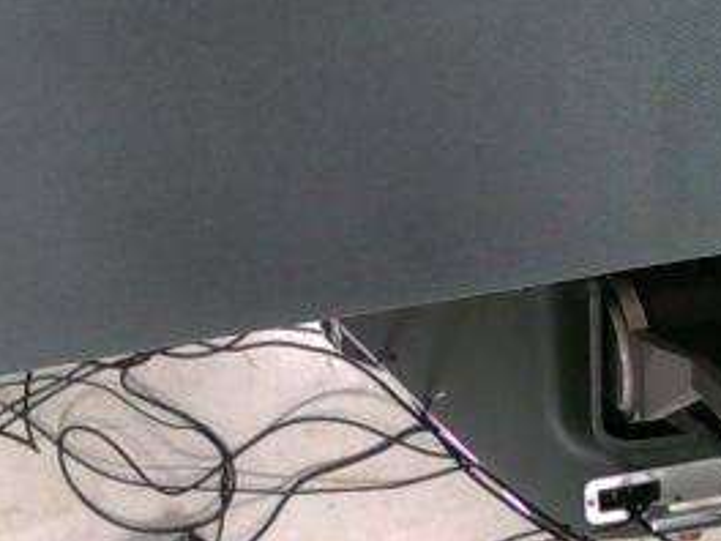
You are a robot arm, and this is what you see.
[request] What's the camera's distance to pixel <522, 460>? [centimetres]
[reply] 97.5 centimetres.
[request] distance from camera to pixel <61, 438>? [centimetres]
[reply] 131.5 centimetres.
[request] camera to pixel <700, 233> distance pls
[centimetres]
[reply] 22.5 centimetres.
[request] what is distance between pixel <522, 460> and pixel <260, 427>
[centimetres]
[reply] 46.1 centimetres.
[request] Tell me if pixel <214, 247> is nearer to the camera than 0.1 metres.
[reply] No.
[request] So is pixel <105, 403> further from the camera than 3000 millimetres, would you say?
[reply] No.
